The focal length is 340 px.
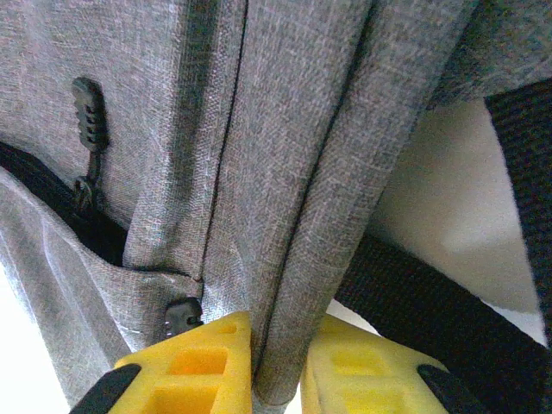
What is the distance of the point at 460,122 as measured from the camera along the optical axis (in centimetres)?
7.1

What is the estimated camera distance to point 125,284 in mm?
124

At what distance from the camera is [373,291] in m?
0.097

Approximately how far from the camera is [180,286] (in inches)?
4.93

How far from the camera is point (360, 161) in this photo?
0.063m

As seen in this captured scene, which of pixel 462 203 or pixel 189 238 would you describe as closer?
pixel 462 203

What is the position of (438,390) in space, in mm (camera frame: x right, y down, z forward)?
(28, 31, 56)

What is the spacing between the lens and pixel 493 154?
0.224ft

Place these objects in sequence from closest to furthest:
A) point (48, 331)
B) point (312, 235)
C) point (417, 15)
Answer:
point (417, 15) → point (312, 235) → point (48, 331)

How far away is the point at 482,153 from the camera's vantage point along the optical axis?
69 millimetres

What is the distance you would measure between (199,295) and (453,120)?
0.326 feet

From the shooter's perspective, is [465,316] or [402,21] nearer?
[402,21]

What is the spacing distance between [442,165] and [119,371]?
0.078 metres

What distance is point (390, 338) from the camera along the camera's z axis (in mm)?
91

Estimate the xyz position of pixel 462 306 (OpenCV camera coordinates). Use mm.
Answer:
(49, 26, 88)

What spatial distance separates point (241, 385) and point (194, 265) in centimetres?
6.8

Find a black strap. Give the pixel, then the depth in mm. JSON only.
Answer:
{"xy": [431, 319], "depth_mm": 89}
